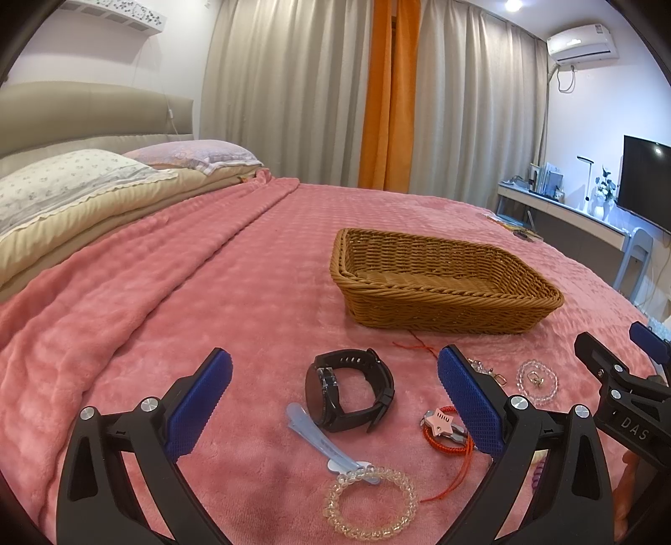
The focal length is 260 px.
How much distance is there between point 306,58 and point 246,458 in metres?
2.25

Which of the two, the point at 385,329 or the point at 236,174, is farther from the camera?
the point at 236,174

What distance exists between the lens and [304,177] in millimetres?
1914

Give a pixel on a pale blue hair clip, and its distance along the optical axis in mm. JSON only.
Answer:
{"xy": [319, 440], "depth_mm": 142}

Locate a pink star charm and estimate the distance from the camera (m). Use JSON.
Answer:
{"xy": [440, 424], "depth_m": 0.148}

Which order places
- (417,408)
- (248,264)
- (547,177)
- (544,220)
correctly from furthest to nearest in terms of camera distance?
(544,220) > (547,177) > (248,264) > (417,408)

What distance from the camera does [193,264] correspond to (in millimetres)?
336

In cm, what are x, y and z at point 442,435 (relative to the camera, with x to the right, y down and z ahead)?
(7.5, 11.1, 14.6)

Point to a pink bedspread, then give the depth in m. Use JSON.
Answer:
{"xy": [210, 294], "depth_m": 0.291}

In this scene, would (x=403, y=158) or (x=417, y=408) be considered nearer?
(x=417, y=408)

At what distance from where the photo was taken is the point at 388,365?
21.6cm

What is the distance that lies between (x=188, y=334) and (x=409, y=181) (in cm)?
203.5

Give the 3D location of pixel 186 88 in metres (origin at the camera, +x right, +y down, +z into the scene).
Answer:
(-1.137, -1.442, 1.317)

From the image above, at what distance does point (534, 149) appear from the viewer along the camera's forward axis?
1662 millimetres

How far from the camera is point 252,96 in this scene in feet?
5.27

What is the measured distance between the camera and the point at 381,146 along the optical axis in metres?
1.77

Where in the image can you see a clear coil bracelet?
[369,503]

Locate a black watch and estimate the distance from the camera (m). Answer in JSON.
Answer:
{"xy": [350, 394], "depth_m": 0.184}

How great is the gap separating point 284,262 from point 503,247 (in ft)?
1.88

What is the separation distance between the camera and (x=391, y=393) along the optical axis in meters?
0.17

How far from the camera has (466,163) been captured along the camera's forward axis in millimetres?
1808

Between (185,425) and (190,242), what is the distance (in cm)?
41.7
